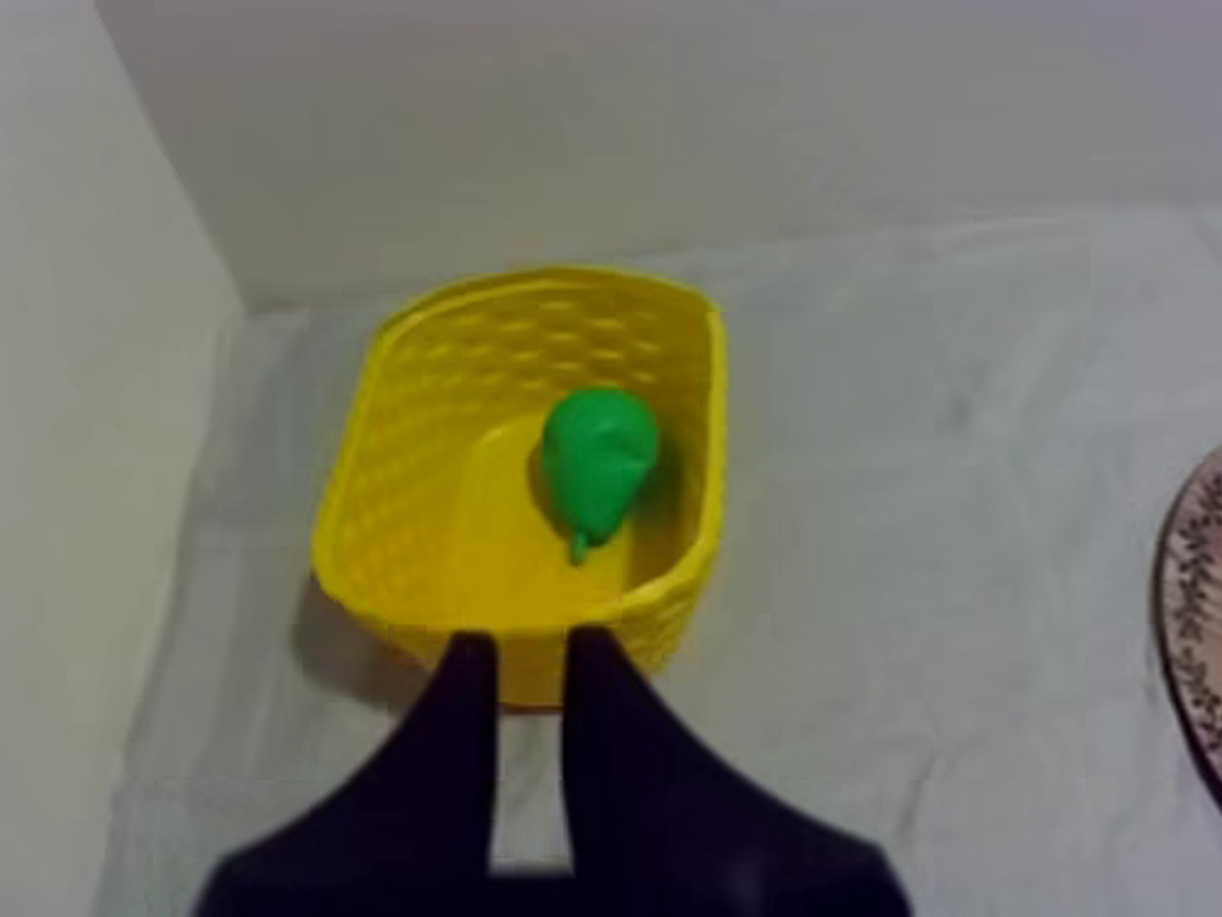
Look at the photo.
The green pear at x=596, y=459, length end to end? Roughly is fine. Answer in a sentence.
I'd put the green pear at x=596, y=459 at 9 centimetres.
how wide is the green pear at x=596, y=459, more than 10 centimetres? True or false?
false
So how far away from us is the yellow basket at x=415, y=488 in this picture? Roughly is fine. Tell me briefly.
Close to 55 centimetres.
